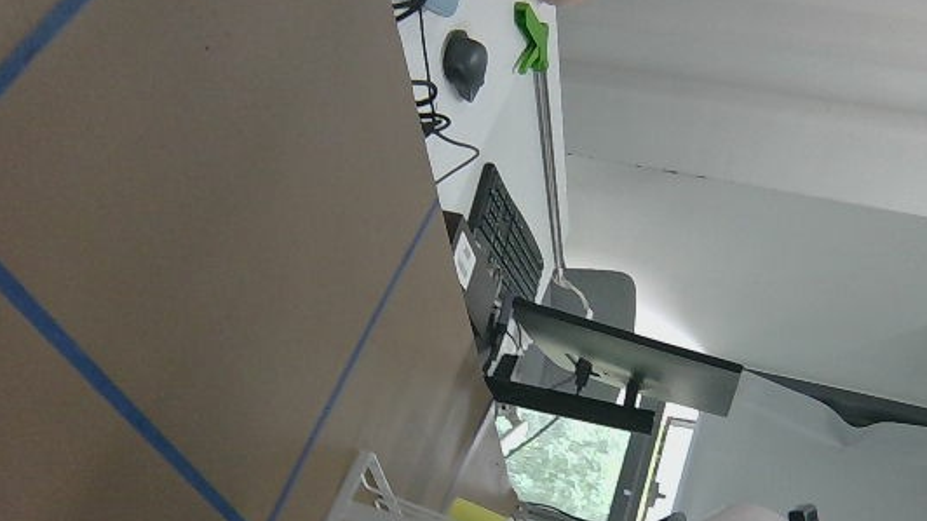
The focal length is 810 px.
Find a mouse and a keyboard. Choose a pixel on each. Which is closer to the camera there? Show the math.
Mouse: pixel (466, 54), depth ≈ 98.7 cm
Keyboard: pixel (497, 223), depth ≈ 122.9 cm
Depths: 98.7 < 122.9
Closer to the camera: mouse
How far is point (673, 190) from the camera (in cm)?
242.2
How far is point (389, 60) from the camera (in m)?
0.671
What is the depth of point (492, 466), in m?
1.044
